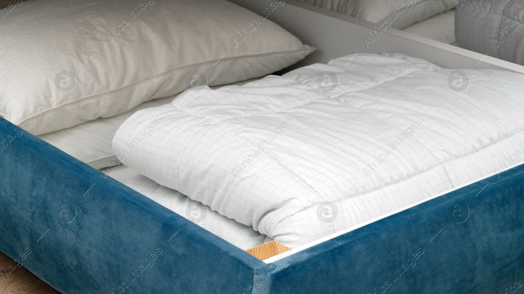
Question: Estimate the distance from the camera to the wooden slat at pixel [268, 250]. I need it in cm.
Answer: Measured from the camera, the wooden slat at pixel [268, 250] is 110.3 cm away.

